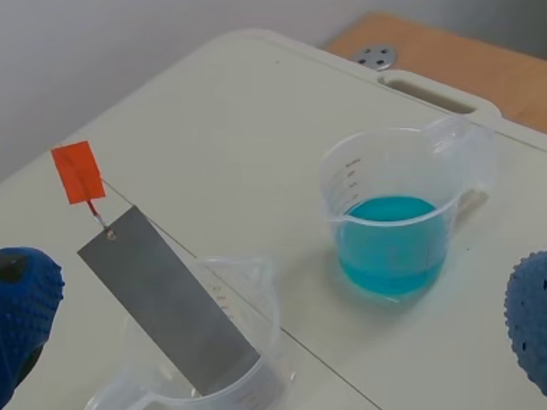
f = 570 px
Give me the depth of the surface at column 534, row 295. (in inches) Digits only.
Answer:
4.0
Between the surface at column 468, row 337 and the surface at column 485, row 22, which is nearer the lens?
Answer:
surface at column 468, row 337
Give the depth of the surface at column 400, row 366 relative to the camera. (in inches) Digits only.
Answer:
14.3
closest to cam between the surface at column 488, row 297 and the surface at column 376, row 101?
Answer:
surface at column 488, row 297
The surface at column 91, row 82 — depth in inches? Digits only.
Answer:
29.9
